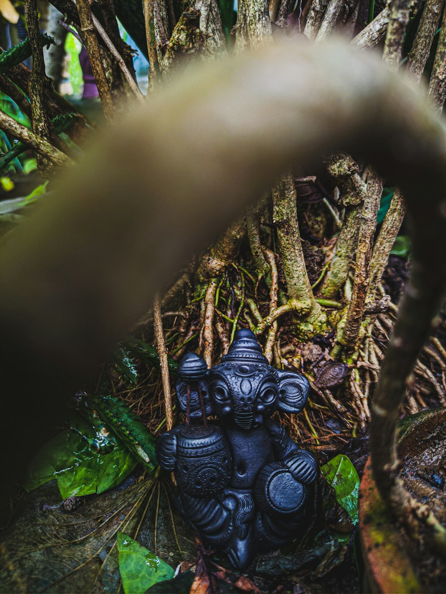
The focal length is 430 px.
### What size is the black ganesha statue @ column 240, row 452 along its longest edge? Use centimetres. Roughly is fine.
15

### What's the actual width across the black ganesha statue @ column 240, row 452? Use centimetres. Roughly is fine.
9

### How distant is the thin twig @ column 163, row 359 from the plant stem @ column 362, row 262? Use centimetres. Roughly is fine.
18

